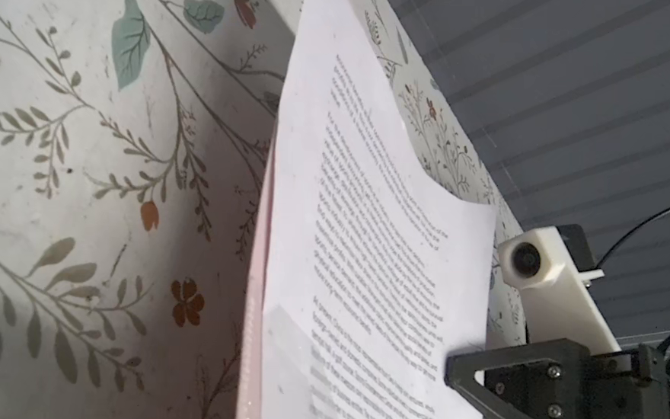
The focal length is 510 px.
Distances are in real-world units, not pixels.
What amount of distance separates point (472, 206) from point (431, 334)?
0.11 metres

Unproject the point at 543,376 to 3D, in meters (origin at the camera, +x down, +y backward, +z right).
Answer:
(0.091, -0.312, 0.115)

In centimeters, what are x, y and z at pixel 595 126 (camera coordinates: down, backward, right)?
(-7.4, -61.7, 25.9)

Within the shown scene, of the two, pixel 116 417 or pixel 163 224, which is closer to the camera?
pixel 116 417

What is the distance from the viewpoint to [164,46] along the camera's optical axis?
0.20 meters

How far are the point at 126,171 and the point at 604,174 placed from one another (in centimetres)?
61.8

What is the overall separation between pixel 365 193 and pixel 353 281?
44 millimetres

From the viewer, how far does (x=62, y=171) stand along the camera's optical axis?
5.67 inches

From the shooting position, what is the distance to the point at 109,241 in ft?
0.50

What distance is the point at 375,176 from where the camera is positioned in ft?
0.86

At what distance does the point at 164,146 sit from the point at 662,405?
0.28 metres

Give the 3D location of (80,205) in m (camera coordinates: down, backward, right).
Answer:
(-0.002, -0.146, -0.077)

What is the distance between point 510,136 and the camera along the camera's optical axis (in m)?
0.63

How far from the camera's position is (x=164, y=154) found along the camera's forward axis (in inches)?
7.25

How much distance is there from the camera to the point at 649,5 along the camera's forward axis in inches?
20.49

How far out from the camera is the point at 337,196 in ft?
0.74

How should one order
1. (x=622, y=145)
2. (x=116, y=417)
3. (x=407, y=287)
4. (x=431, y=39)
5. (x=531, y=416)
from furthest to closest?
1. (x=622, y=145)
2. (x=431, y=39)
3. (x=531, y=416)
4. (x=407, y=287)
5. (x=116, y=417)

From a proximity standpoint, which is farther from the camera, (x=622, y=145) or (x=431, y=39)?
(x=622, y=145)

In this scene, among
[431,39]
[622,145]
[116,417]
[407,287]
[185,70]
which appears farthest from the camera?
[622,145]

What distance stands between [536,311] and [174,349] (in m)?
0.27

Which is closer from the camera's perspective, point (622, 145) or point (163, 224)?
point (163, 224)

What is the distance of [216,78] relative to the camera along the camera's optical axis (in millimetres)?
226
